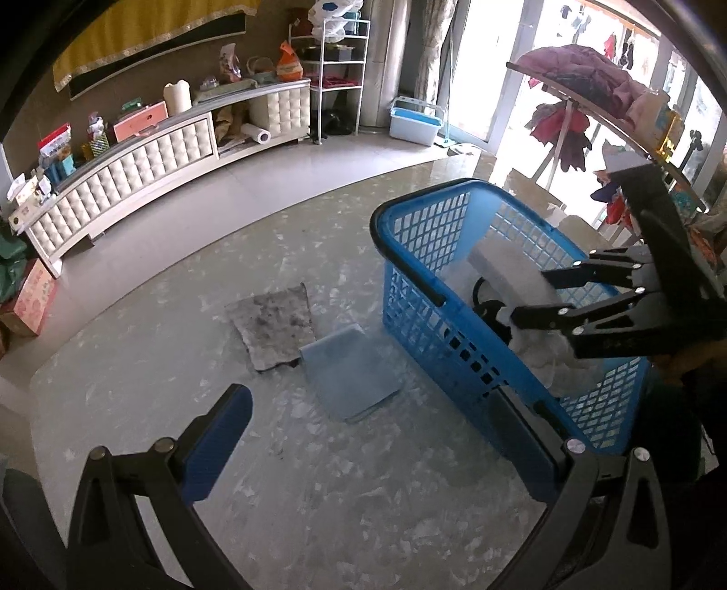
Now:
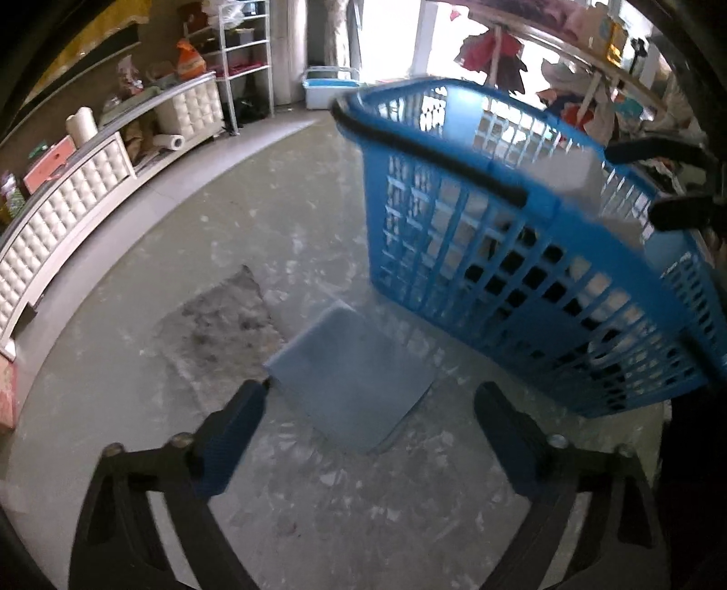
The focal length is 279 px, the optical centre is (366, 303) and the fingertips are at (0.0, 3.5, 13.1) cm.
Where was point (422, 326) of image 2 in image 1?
[405, 356]
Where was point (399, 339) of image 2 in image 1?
[387, 358]
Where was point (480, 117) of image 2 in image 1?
[493, 216]
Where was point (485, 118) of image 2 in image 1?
[497, 217]
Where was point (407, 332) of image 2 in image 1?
[395, 356]
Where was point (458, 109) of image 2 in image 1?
[478, 208]
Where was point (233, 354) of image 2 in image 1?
[281, 337]
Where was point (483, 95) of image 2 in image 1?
[501, 199]
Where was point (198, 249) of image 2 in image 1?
[272, 259]
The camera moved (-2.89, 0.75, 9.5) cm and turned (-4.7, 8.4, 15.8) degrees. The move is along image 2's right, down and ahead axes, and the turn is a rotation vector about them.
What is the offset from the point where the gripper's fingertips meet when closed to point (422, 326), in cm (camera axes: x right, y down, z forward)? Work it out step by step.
Same point in image 1: (405, 356)
Lens distortion: small
Corrected for the turn = (405, 356) rotated by (4.7, -8.4, -15.8) degrees = (374, 326)
Disparity in x = 374 − 422 = -48 px
Pixels from centre = 374 − 366 = 8 px
Depth = (focal length × move right − pixels from centre × move ahead) ÷ disparity = (279 × (-2.89) − 8 × 9.5) ÷ (-48) = (-806.31 − 76) ÷ (-48) = -882.31 ÷ (-48) = 18.4 cm
Right of the camera = (x − centre x) × depth ÷ focal length = (422 − 366) × 18.4 ÷ 279 = 3.7 cm
Down from the camera = (y − centre y) × depth ÷ focal length = (326 − 303) × 18.4 ÷ 279 = 1.5 cm
Offset = (right, down, depth) − fingertips = (3.7, 1.5, 18.4) − (0.0, 3.5, 13.1) = (3.7, -2.0, 5.3) cm
If I closed now, would that point be between the fingertips? no
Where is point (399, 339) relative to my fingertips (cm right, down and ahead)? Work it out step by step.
Same point in image 1: (387, 358)
Lens distortion: small
Corrected for the turn = (387, 358) rotated by (4.7, -8.4, -15.8) degrees = (357, 333)
Disparity in x = 357 − 399 = -42 px
Pixels from centre = 357 − 366 = -9 px
Depth = (focal length × move right − pixels from centre × move ahead) ÷ disparity = (279 × (-2.89) − (-9) × 9.5) ÷ (-42) = (-806.31 − (-85.5)) ÷ (-42) = -720.81 ÷ (-42) = 17.2 cm
Right of the camera = (x − centre x) × depth ÷ focal length = (399 − 366) × 17.2 ÷ 279 = 2.0 cm
Down from the camera = (y − centre y) × depth ÷ focal length = (339 − 303) × 17.2 ÷ 279 = 2.2 cm
Offset = (right, down, depth) − fingertips = (2.0, 2.2, 17.2) − (0.0, 3.5, 13.1) = (2.0, -1.3, 4.1) cm
If I closed now, would that point be between the fingertips? no
